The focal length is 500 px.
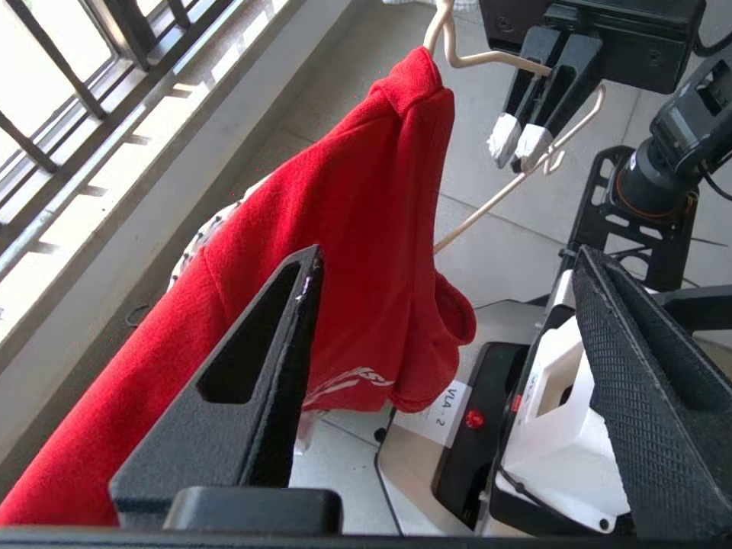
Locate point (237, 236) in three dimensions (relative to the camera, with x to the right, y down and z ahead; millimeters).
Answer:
(-42, -12, 168)

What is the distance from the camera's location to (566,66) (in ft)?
0.816

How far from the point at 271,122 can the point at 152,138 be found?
38.0 centimetres

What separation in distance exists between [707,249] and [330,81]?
3.549 feet

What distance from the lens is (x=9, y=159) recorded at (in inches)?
36.03

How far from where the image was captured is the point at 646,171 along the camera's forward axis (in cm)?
59.5

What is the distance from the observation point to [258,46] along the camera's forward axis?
3.686 feet

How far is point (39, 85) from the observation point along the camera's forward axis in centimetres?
91.4

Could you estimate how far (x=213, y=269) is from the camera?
0.166 meters

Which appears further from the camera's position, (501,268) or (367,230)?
(501,268)

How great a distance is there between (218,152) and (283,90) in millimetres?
259

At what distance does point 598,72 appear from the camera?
0.844 feet

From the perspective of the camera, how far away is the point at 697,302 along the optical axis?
32.0cm

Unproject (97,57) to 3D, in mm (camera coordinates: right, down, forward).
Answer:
(-517, -421, 1009)

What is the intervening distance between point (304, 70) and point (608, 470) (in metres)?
1.245

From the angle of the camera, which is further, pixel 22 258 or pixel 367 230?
pixel 22 258

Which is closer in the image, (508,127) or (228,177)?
(508,127)
